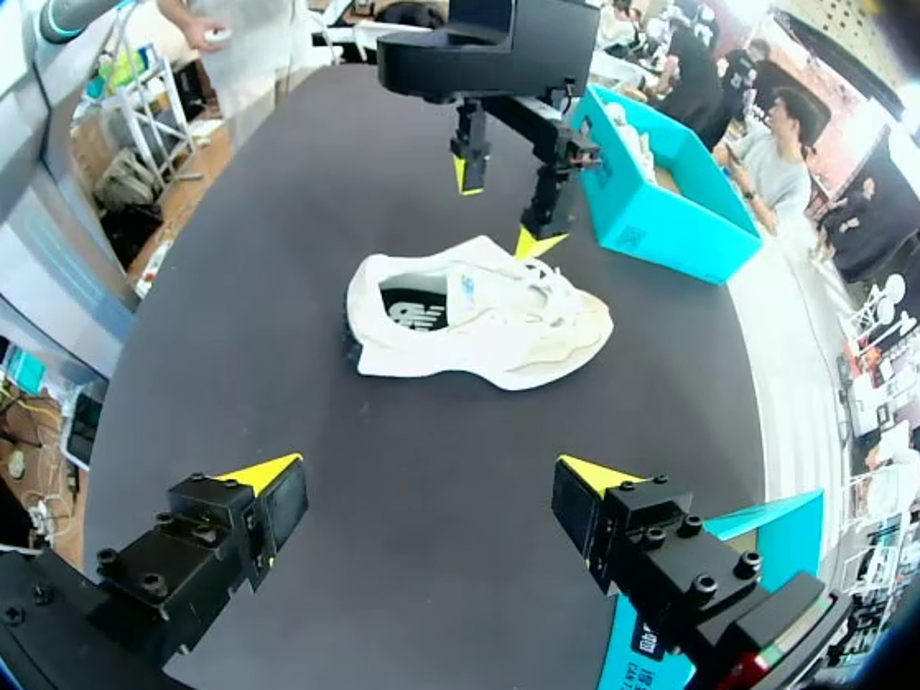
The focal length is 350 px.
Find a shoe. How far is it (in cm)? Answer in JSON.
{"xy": [474, 318], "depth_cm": 28.5}
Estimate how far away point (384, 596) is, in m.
0.26
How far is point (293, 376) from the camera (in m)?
0.34
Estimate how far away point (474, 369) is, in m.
0.34
